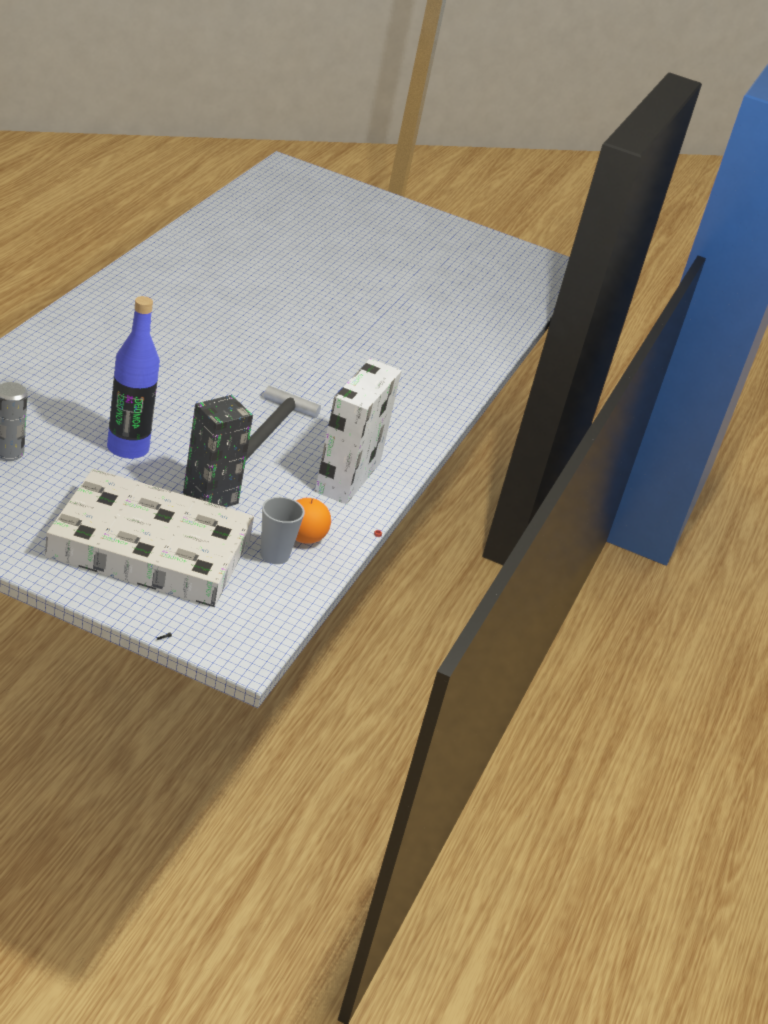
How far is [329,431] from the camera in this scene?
262.8 cm

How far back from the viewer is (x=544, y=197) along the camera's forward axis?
551.9 cm

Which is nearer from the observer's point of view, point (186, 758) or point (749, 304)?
point (186, 758)

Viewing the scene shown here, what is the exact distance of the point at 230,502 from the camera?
262.0cm

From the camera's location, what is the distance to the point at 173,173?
509.0cm

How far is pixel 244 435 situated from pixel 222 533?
17.9 centimetres

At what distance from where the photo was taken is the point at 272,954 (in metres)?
2.65

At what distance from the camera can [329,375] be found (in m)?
3.04

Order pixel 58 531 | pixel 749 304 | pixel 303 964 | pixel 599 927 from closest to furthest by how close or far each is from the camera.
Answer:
pixel 58 531
pixel 303 964
pixel 599 927
pixel 749 304

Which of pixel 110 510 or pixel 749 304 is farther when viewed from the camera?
pixel 749 304

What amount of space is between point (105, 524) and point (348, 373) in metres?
0.79

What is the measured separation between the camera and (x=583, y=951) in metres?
2.79

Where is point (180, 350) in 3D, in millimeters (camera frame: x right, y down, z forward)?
(-406, -322, 3005)

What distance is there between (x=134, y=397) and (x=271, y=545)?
36.9cm

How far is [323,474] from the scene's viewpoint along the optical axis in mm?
2680

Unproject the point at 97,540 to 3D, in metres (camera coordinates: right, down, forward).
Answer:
(-0.457, 0.045, 2.404)

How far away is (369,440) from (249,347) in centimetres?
50.8
